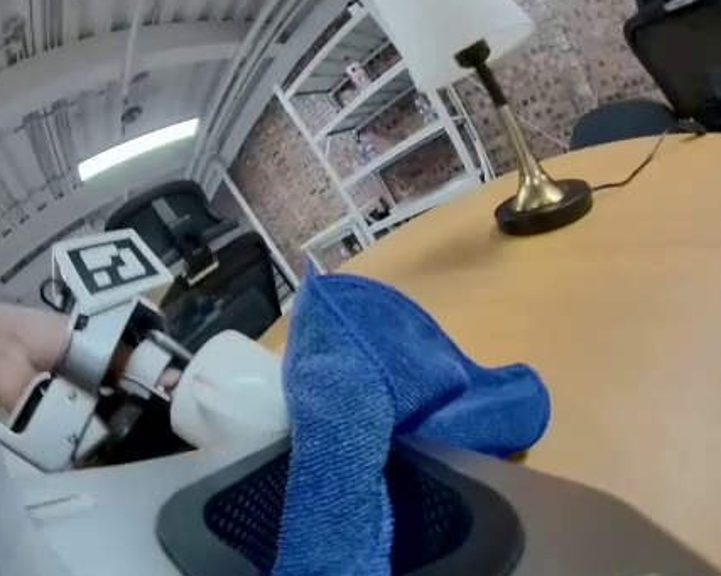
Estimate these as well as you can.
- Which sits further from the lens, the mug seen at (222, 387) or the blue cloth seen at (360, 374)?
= mug
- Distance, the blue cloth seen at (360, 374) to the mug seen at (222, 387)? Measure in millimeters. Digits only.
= 75
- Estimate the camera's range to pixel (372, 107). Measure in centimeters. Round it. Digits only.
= 178
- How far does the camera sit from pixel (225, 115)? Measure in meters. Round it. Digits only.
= 2.47
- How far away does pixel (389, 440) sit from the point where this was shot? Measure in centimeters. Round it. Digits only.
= 8
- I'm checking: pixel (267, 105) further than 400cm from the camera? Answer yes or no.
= No
